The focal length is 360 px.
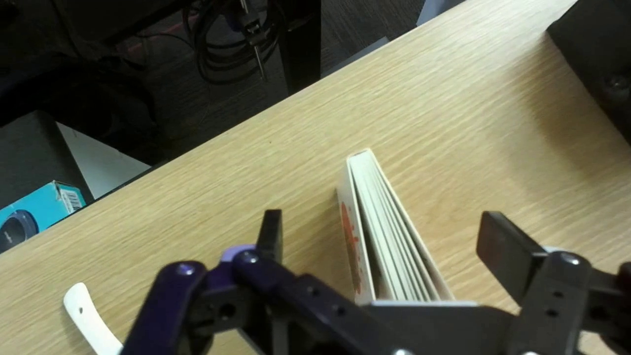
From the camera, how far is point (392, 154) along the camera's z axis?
27.7 centimetres

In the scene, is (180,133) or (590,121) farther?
(180,133)

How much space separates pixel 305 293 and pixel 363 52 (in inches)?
43.55

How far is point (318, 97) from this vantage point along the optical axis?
0.286m

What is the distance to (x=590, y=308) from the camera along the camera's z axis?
0.374ft

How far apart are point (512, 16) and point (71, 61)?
800 mm

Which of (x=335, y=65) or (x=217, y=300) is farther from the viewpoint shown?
(x=335, y=65)

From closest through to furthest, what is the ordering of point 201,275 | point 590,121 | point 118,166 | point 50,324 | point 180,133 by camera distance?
point 201,275
point 50,324
point 590,121
point 118,166
point 180,133

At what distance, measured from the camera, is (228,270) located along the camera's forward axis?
0.116 m

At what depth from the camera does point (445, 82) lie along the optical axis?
287 millimetres

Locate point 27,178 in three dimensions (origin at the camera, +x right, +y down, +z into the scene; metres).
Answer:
(-0.396, -0.001, 0.498)

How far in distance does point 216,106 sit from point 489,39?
970 millimetres

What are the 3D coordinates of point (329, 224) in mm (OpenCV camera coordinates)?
(10, 33, 267)

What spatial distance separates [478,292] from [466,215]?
5.5 centimetres

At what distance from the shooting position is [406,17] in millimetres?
1196

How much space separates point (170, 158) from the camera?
110.6 centimetres

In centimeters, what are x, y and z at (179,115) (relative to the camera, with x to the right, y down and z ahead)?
(-42.9, -20.0, 113.9)

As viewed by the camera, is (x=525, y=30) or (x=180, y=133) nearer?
(x=525, y=30)

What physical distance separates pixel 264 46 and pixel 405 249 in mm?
482

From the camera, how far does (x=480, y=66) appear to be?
28.9 cm

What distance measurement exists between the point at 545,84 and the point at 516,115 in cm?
3.6

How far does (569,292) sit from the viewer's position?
9.1 centimetres

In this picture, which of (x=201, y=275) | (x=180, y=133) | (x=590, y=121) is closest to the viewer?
(x=201, y=275)
